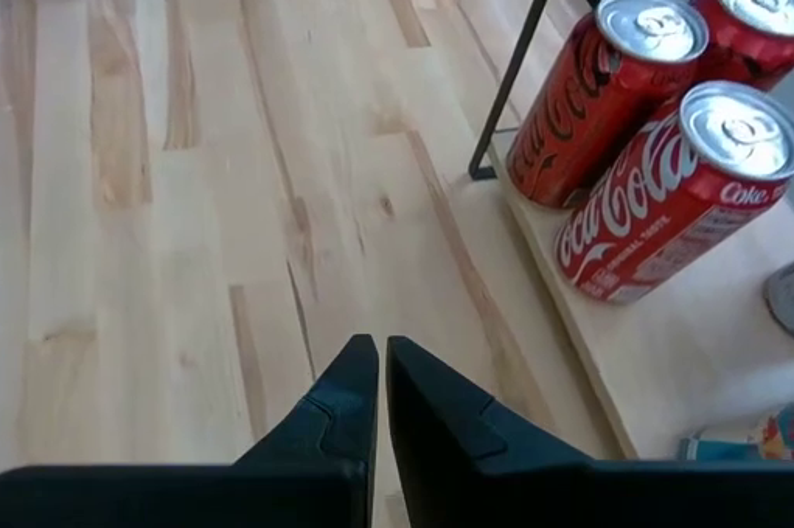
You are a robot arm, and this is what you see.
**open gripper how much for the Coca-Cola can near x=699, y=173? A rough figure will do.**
6 cm

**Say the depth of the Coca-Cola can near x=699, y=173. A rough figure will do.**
21 cm

